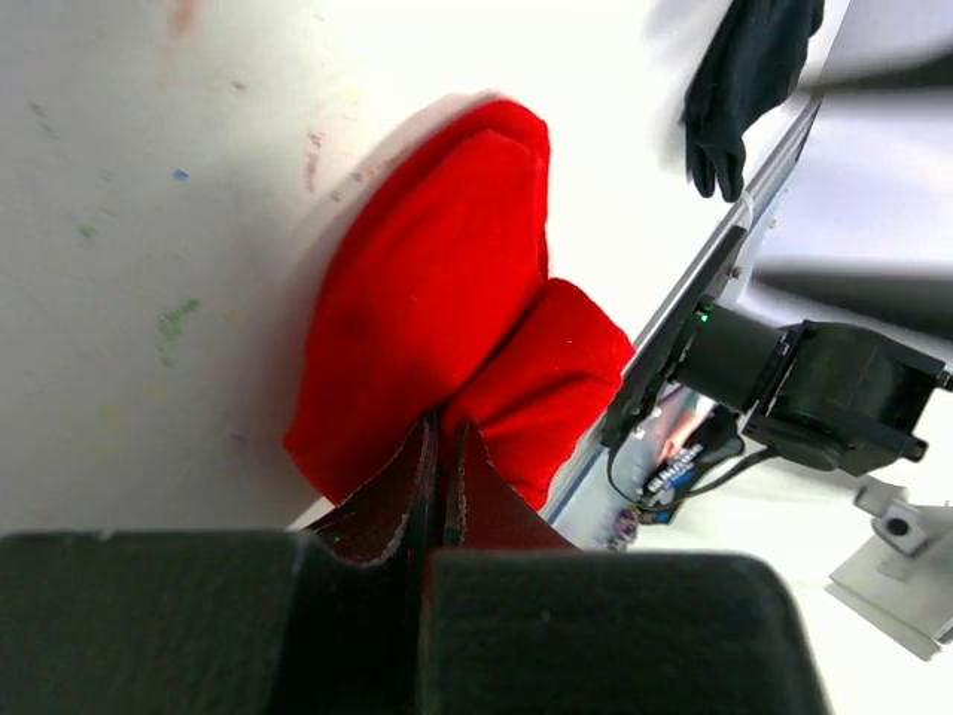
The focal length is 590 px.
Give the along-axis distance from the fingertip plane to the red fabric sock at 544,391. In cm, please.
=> 0.9 cm
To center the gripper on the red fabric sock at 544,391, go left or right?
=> right
